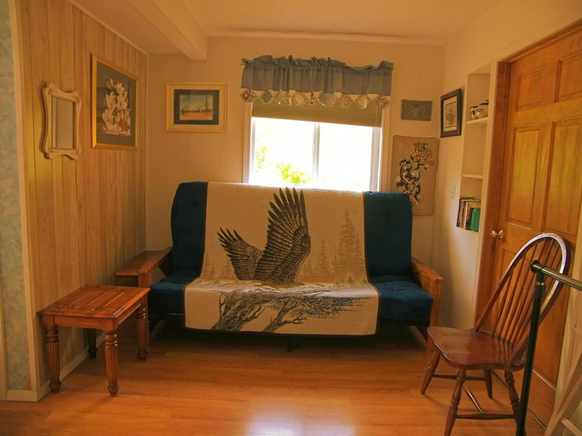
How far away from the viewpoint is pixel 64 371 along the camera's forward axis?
95.7 inches

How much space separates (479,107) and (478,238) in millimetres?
895

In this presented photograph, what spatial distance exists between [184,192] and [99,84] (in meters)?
0.98

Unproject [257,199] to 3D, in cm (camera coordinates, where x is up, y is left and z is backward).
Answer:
(15, 27, -329)

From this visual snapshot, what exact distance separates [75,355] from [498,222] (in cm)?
278

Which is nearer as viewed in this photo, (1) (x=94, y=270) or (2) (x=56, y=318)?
(2) (x=56, y=318)

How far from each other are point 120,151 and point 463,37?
2718 millimetres

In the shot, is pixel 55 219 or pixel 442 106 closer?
pixel 55 219

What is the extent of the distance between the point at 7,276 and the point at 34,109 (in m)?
0.85

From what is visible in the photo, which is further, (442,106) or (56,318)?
(442,106)

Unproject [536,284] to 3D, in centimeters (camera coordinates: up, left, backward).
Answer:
(-24, -88, -149)

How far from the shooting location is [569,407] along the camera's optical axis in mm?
1769

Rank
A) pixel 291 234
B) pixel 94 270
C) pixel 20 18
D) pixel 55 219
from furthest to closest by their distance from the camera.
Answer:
pixel 291 234 > pixel 94 270 > pixel 55 219 > pixel 20 18

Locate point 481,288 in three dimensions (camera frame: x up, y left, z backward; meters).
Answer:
(-0.46, -1.26, -2.73)

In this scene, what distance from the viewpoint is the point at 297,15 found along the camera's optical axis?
9.82 feet

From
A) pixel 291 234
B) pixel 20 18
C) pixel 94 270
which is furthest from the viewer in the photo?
pixel 291 234

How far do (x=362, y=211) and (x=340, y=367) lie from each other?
1226 millimetres

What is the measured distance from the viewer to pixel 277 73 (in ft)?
11.2

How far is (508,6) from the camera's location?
251 cm

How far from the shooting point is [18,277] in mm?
2098

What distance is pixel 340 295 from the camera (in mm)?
2830

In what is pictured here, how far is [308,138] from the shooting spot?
3.64 meters

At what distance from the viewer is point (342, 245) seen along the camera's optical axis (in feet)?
10.7
